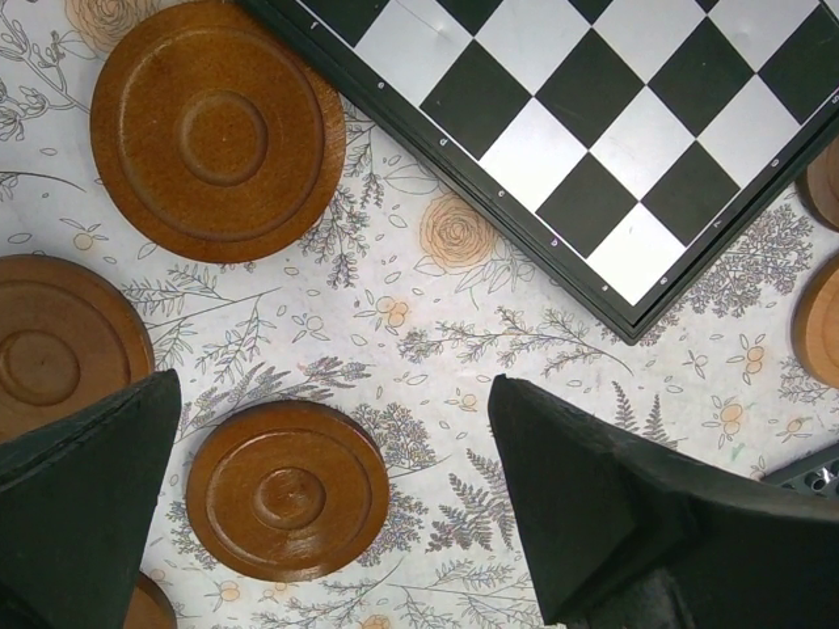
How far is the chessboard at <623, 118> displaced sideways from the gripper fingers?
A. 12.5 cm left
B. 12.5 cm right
B.
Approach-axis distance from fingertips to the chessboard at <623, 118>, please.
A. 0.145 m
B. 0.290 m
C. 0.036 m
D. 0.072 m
A.
